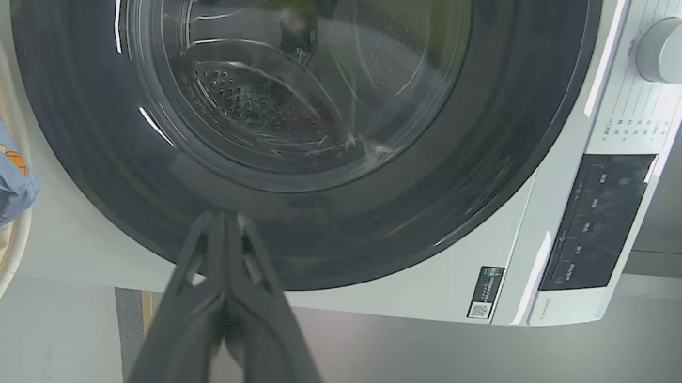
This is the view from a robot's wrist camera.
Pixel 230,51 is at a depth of 0.438m.
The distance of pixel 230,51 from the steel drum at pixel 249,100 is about 0.052m.
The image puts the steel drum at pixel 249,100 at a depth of 0.450m.
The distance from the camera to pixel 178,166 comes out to 0.425m.
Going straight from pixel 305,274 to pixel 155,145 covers 0.190m.
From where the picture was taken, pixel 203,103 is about 0.446m away.
